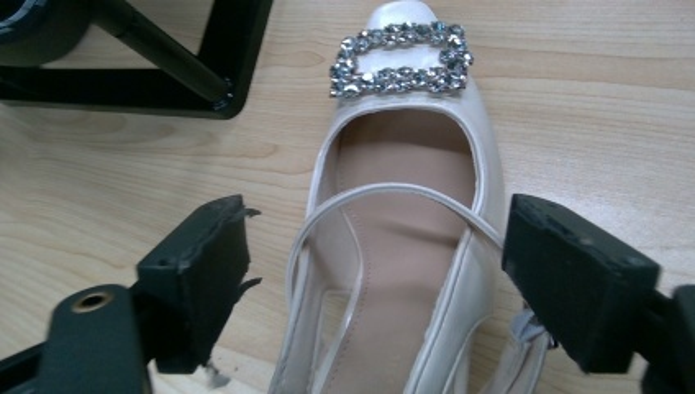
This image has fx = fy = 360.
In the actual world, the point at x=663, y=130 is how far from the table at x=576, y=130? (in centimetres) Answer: 3 centimetres
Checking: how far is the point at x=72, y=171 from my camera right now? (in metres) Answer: 0.27 metres
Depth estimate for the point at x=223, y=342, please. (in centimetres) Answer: 19 centimetres
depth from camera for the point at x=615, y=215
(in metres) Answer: 0.14 metres
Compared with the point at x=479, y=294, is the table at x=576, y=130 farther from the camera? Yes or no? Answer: yes
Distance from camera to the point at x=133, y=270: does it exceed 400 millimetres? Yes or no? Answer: no
